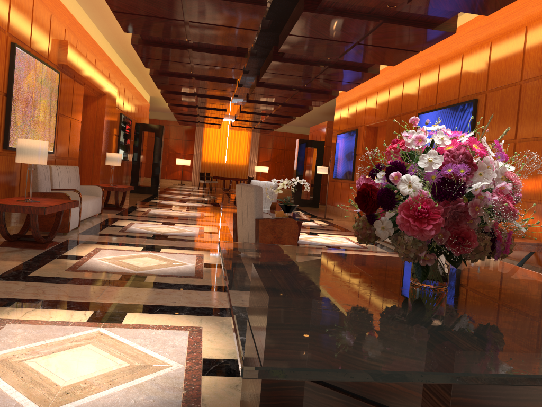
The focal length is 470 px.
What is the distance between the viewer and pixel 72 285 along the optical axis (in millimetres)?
4095

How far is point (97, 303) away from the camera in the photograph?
3.65 meters

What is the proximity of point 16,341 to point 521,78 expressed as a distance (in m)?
6.60

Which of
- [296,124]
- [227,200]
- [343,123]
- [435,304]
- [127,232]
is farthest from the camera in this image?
[296,124]

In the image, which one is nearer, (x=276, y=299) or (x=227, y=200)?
(x=276, y=299)

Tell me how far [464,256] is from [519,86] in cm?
573

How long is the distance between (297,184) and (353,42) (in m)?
10.4

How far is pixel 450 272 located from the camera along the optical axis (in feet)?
7.06

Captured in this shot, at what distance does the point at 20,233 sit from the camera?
5832mm

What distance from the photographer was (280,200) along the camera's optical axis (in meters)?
7.69

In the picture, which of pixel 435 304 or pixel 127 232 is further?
pixel 127 232

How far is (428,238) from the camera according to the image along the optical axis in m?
1.55

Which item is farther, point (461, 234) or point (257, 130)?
point (257, 130)

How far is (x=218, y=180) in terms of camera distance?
28433mm

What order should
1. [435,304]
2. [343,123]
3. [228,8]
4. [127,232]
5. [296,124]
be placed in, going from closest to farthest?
[435,304], [228,8], [127,232], [343,123], [296,124]

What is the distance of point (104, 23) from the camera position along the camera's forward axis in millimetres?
10641

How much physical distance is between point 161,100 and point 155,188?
7382mm

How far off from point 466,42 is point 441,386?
7.95m

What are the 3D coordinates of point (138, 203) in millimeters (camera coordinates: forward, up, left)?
(12824, -506, 3625)

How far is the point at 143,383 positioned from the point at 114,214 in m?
7.67

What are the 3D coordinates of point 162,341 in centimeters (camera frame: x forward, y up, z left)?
(299, -100, 69)

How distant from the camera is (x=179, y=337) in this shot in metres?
3.07

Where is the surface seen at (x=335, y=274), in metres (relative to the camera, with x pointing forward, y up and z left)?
(1.87, -0.36, -0.26)
